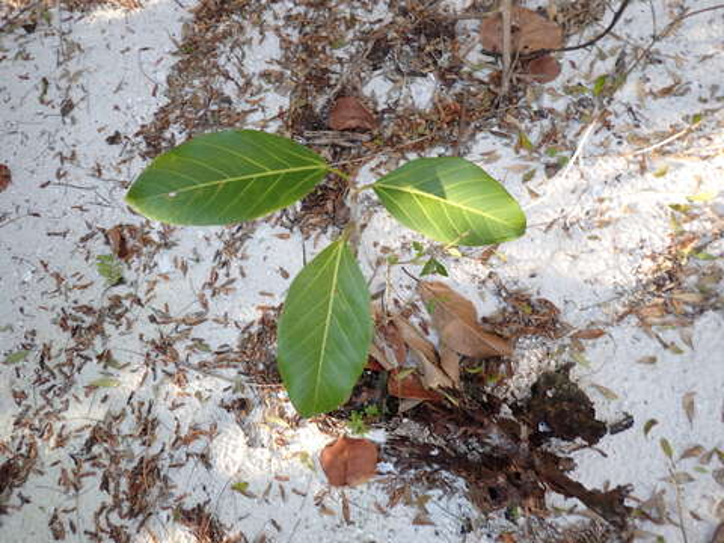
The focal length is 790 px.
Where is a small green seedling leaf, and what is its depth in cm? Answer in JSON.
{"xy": [225, 178], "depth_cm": 49.4}
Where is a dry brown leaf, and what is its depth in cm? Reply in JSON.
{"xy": [460, 323], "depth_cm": 60.6}
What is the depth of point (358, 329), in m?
0.512
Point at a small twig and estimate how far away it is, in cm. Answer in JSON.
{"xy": [664, 141], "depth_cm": 62.3}
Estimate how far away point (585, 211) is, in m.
0.625
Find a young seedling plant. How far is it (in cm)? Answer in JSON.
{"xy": [334, 272], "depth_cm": 52.3}
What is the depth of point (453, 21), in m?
0.670
